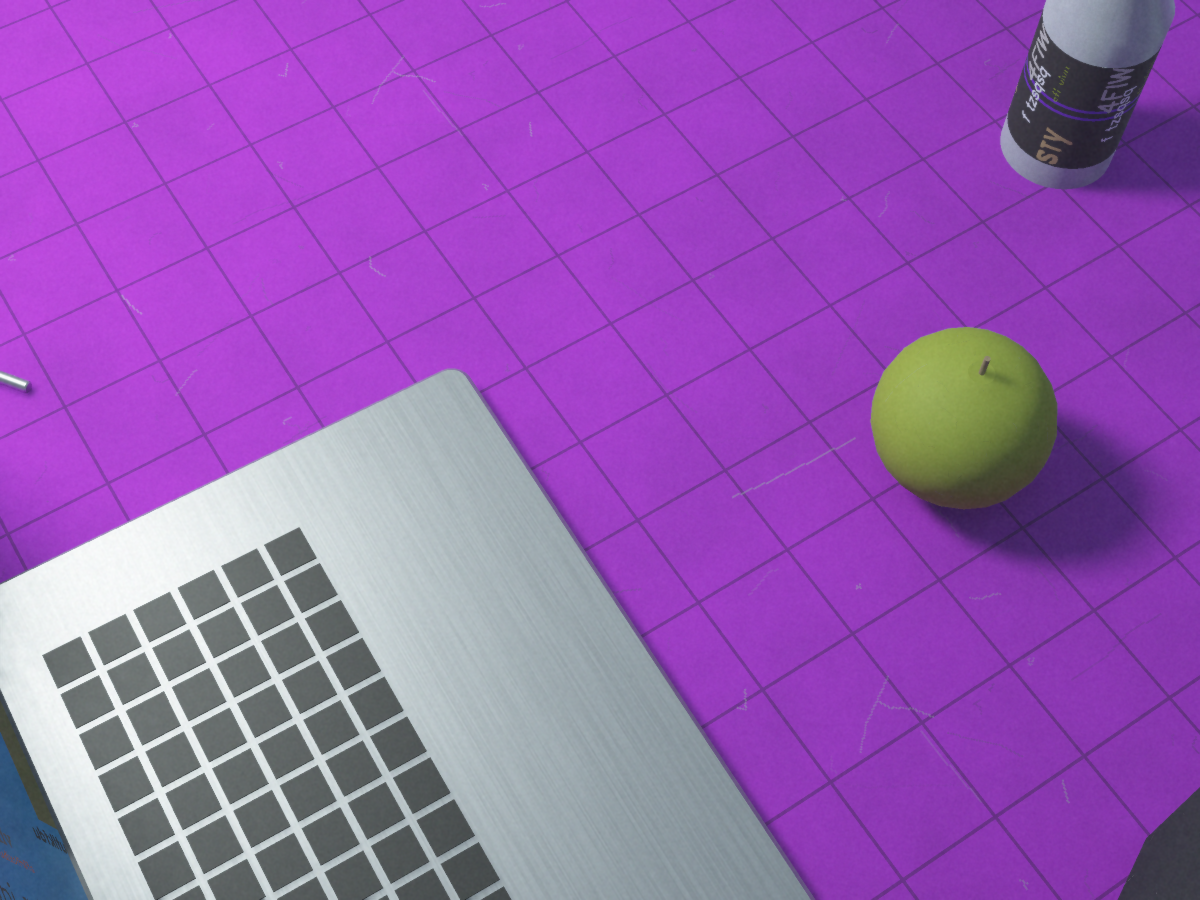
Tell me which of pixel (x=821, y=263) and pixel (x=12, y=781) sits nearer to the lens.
pixel (x=12, y=781)
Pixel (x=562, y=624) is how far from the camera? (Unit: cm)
64.4
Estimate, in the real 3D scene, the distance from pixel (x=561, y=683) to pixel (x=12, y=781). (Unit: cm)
20.3
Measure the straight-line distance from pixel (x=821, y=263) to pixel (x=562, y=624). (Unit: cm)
22.2
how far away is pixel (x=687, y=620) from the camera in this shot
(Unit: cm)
65.9
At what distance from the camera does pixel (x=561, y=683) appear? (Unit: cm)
63.2
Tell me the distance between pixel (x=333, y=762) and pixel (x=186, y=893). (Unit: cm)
7.0
